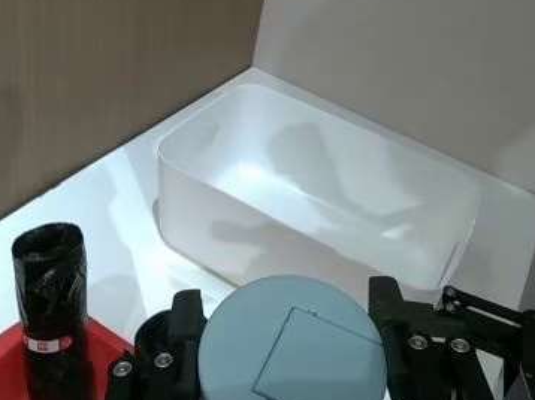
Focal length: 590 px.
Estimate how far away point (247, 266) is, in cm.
56.5
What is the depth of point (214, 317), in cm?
16.7
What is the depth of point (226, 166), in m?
0.73
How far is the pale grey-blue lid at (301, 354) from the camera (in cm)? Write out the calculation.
True size ≈ 5.0 cm
Endpoints: (197, 364), (381, 347)
Apparent size = √((381 - 197)² + (364 - 347)²) = 185 px
Distance = focal length × true size / apparent size = 590 × 5.0 / 185 = 15.9 cm
